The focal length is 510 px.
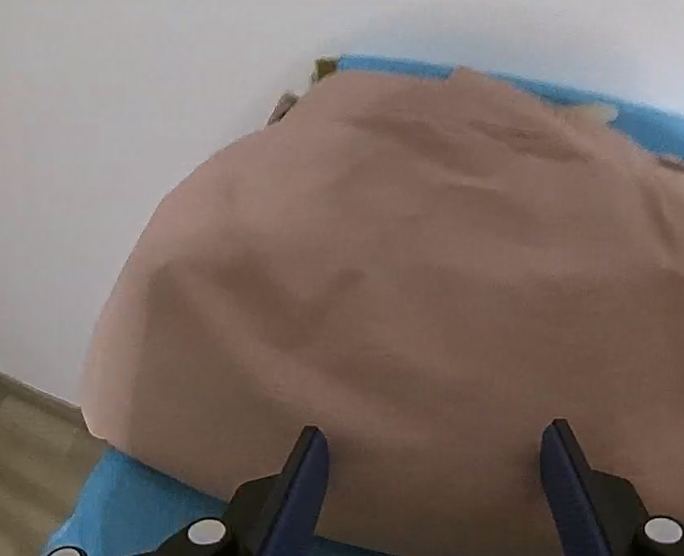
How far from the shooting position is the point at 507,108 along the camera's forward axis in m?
0.250

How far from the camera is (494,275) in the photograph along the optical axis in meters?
0.137

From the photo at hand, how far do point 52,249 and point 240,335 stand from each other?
555 mm

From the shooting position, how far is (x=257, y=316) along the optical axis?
5.80 inches

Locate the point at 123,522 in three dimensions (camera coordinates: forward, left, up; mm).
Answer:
(135, 71, -73)

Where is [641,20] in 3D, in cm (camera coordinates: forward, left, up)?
(23.9, -17.2, 16.1)

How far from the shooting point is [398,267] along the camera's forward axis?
15.0cm

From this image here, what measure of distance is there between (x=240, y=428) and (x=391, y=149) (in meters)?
0.137

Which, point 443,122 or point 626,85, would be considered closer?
point 443,122

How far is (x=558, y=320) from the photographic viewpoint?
0.403 ft

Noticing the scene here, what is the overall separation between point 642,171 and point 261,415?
0.647ft

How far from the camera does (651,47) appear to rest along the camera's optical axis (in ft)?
0.809

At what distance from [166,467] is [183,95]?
1.072 ft

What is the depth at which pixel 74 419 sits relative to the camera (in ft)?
3.060

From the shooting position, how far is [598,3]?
0.244 meters

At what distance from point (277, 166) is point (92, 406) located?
0.117 metres

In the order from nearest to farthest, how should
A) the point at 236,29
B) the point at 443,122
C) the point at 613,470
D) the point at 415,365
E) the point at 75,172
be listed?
the point at 613,470
the point at 415,365
the point at 443,122
the point at 236,29
the point at 75,172

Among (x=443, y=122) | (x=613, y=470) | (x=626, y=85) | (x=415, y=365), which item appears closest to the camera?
(x=613, y=470)

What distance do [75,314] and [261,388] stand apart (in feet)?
2.092

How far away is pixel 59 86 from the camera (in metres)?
0.412

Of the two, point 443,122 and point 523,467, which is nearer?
point 523,467

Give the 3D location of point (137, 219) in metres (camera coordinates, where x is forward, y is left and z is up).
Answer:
(0.490, 0.211, 0.061)
